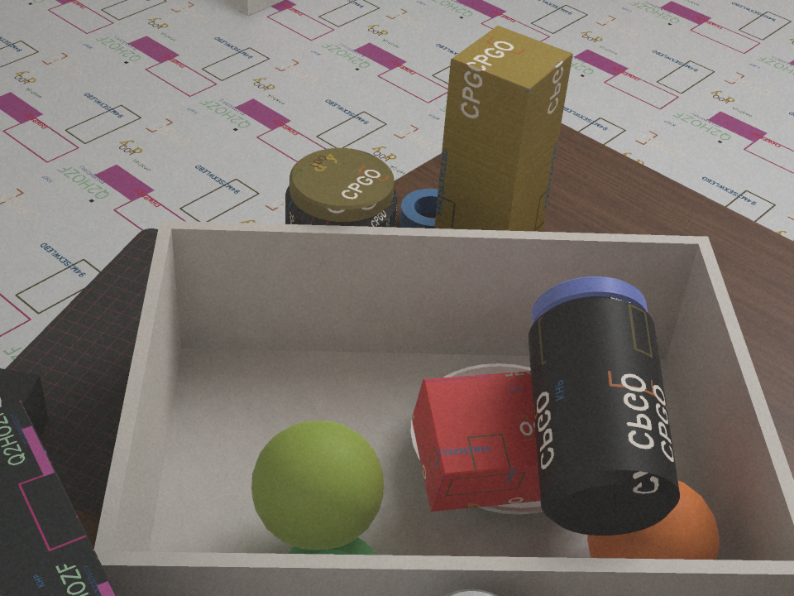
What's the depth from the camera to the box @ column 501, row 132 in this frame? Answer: approx. 921 millimeters
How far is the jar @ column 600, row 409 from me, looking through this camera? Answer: approx. 685 millimeters
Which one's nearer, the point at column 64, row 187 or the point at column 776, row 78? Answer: the point at column 64, row 187
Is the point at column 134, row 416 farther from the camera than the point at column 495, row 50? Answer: no
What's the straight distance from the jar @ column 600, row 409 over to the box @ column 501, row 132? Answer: approx. 304 millimeters
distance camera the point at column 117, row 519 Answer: approx. 667 millimeters
